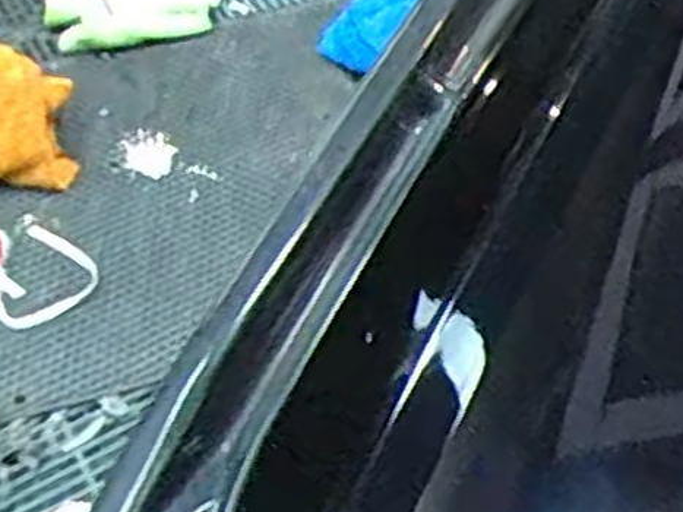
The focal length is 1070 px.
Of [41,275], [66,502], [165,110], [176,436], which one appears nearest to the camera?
[176,436]

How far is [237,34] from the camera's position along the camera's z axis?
1166mm

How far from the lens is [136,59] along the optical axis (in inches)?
45.18

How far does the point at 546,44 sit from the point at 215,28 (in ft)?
2.309

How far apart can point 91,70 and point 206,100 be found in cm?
14.5

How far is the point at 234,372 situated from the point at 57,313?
61.8cm

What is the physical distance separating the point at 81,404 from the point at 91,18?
46.7 cm

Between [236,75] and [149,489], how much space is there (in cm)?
77.9

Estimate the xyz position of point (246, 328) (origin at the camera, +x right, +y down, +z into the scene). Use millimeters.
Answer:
(-37, 28, 421)

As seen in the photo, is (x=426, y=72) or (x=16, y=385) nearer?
(x=426, y=72)

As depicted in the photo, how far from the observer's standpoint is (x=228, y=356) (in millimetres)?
411

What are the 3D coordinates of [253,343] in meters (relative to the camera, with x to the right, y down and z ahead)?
(-0.034, 0.034, 0.419)

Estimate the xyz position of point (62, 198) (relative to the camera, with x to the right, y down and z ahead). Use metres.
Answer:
(-0.274, -0.057, 1.063)

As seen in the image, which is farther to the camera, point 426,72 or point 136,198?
point 136,198

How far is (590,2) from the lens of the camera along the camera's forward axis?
56.1 cm

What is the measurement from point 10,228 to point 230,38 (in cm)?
31.6

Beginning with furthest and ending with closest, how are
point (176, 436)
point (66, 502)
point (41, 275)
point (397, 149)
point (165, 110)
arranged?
point (165, 110)
point (41, 275)
point (66, 502)
point (397, 149)
point (176, 436)

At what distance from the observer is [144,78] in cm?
113.1

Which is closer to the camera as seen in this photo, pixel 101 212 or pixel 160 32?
pixel 101 212

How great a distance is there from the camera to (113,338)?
97.9cm

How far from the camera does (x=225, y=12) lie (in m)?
1.194

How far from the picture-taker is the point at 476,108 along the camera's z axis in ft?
1.609

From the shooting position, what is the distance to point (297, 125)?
3.526 ft
